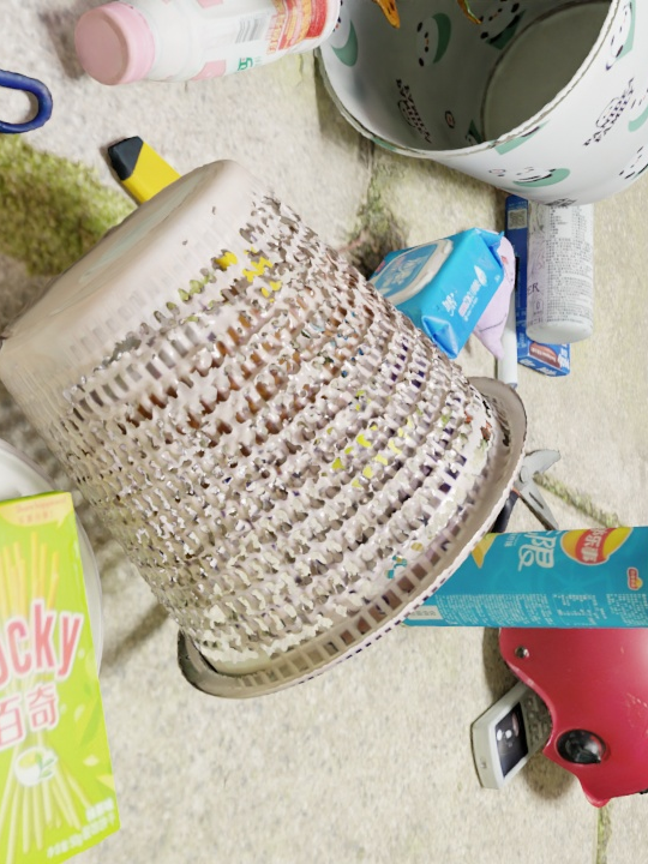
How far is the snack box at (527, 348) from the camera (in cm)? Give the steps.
Edges: (527, 200), (545, 375)
Real size: about 16.5 cm
Size in the image = sqrt((545 - 527)^2 + (375 - 200)^2) = 176 px
Focal length: about 1100 px
Distance = focal length * real size / size in the image = 1100 * 16.5 / 176 = 103.1 cm
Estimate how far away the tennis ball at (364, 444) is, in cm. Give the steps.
Edges: (370, 400), (328, 471)
Real size: about 5.6 cm
Size in the image = sqrt((370 - 328)^2 + (471 - 400)^2) = 82 px
Distance = focal length * real size / size in the image = 1100 * 5.6 / 82 = 75.1 cm
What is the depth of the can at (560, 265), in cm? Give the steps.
Edges: (562, 206), (558, 344)
Real size: about 12.2 cm
Size in the image = sqrt((562 - 558)^2 + (344 - 206)^2) = 138 px
Distance = focal length * real size / size in the image = 1100 * 12.2 / 138 = 97.2 cm
